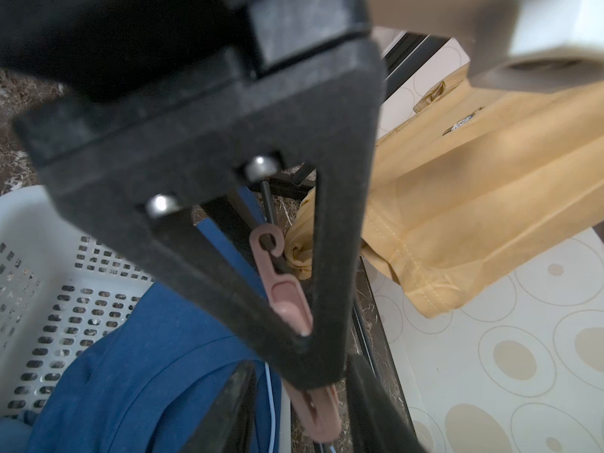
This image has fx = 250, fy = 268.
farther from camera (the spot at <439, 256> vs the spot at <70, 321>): spot at <70, 321>
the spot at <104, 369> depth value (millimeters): 187
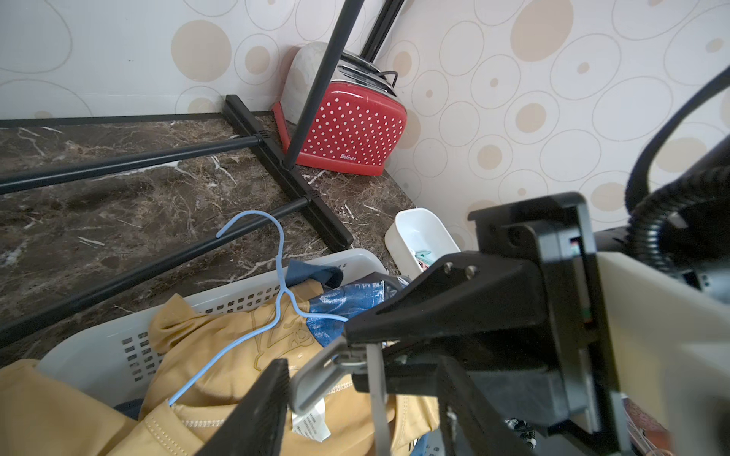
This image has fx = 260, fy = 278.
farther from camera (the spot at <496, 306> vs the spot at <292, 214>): spot at <292, 214>
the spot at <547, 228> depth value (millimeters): 101
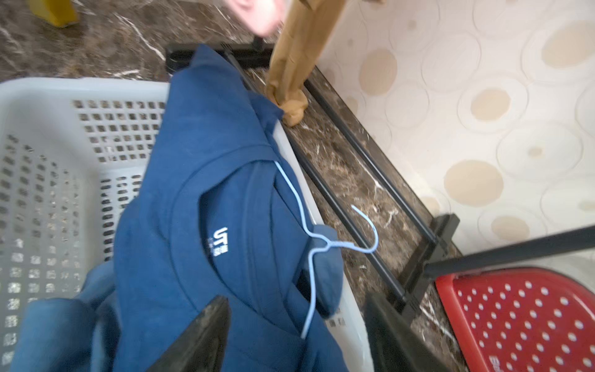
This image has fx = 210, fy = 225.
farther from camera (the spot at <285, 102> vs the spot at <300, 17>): spot at <285, 102>
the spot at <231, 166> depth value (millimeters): 215
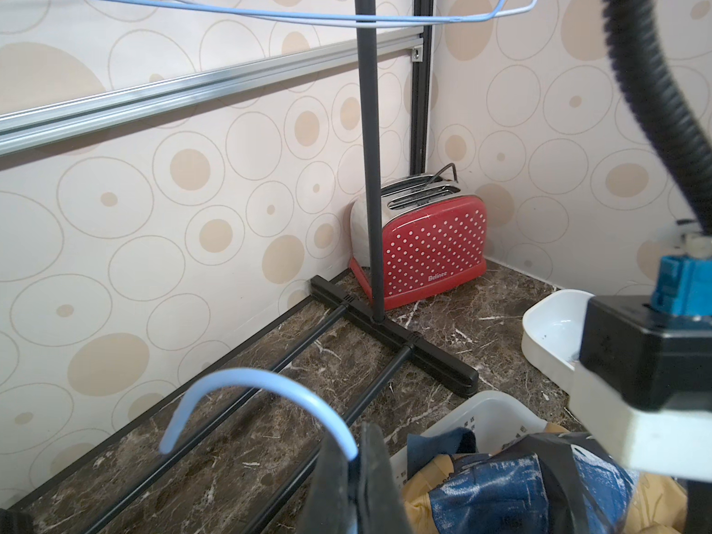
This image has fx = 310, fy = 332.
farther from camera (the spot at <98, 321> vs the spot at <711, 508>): spot at <98, 321>
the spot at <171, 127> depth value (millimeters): 432
